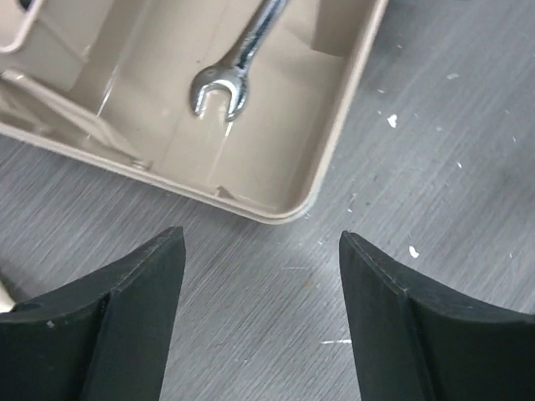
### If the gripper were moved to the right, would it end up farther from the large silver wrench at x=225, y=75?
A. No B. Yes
B.

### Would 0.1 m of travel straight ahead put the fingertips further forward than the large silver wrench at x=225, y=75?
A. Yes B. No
B.

